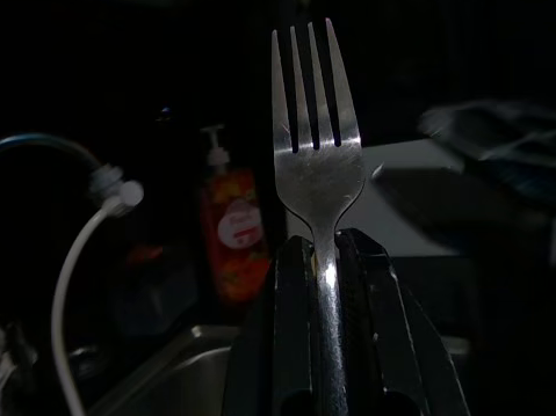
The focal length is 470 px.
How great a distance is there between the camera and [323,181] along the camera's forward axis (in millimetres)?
113

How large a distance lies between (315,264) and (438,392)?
38 mm

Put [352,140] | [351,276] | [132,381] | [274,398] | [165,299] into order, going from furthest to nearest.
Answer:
[165,299], [132,381], [352,140], [351,276], [274,398]

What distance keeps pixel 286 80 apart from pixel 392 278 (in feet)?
0.225

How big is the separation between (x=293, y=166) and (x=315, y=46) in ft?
0.125

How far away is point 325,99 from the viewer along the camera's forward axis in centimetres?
12.1

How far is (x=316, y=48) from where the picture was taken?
0.129m

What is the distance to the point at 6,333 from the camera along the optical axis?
0.451 metres

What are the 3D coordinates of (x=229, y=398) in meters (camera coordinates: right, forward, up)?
(-0.007, 0.070, -0.028)

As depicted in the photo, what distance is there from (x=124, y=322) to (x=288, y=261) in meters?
0.605

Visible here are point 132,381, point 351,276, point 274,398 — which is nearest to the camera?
point 274,398

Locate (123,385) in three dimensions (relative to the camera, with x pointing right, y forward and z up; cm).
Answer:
(-18.5, 56.6, -21.2)

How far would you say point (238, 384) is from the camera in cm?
7.1

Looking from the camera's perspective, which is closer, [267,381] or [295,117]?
[267,381]

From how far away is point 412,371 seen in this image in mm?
69

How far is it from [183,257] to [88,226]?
0.803ft

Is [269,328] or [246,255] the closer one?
[269,328]

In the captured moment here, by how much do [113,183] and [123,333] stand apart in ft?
0.785

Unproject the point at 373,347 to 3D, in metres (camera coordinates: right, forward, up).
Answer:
(0.015, 0.074, -0.022)

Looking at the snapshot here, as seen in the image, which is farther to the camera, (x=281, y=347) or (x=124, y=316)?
(x=124, y=316)

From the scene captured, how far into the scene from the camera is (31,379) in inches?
18.16

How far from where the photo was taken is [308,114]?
0.397ft

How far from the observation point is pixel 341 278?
0.314 feet
